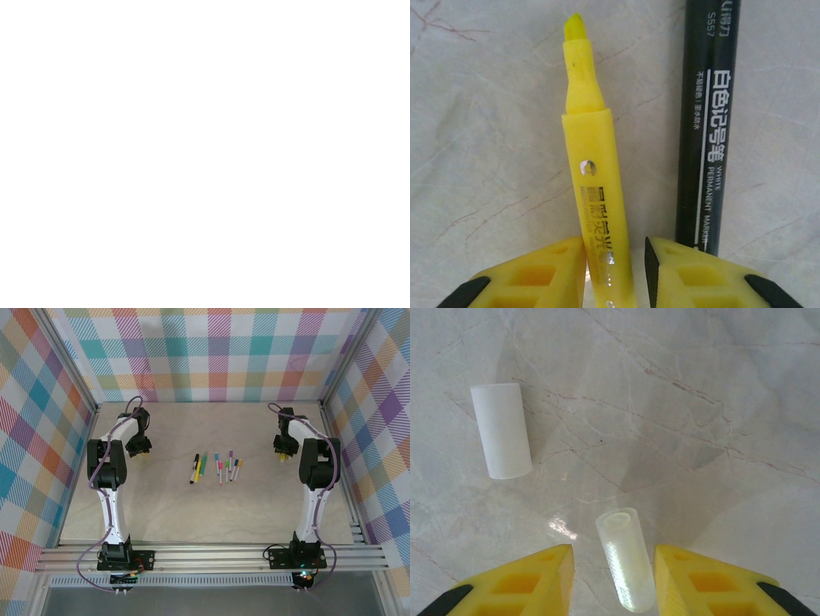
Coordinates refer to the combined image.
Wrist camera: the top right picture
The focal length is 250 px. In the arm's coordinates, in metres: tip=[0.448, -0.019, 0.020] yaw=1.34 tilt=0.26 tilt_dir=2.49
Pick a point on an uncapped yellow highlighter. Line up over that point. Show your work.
Uncapped yellow highlighter: pixel (592, 192)
Where the gripper would land: (616, 250)
Gap right in the picture ~ -0.007 m
Gap up in the picture ~ 0.027 m
Picture right, in the arm's axes = (cos(yaw), sin(yaw)) = (cos(1.34), sin(1.34)) = (0.229, 0.973)
Picture up, in the arm's axes = (-sin(yaw), cos(yaw)) = (-0.973, 0.229)
Move = gap right * picture right + gap up * picture up = -0.007 * (0.229, 0.973) + 0.027 * (-0.973, 0.229) = (-0.028, -0.001) m
Goal = tip + move = (0.448, -0.019) + (-0.028, -0.001) = (0.420, -0.020) m
Distance to move = sqrt((-0.028)**2 + (-0.001)**2) = 0.028 m
Lined up before moving (within 0.02 m)? 0.028 >= 0.02, so no
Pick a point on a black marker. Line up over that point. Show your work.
Black marker: pixel (711, 128)
Where the gripper would land: (616, 250)
Gap right in the picture ~ 0.028 m
Gap up in the picture ~ 0.046 m
Picture right, in the arm's axes = (cos(yaw), sin(yaw)) = (cos(1.34), sin(1.34)) = (0.229, 0.973)
Picture up, in the arm's axes = (-sin(yaw), cos(yaw)) = (-0.973, 0.229)
Move = gap right * picture right + gap up * picture up = 0.028 * (0.229, 0.973) + 0.046 * (-0.973, 0.229) = (-0.038, 0.038) m
Goal = tip + move = (0.448, -0.019) + (-0.038, 0.038) = (0.410, 0.019) m
Distance to move = sqrt((-0.038)**2 + 0.038**2) = 0.054 m
Lined up before moving (within 0.02 m)? 0.054 >= 0.02, so no
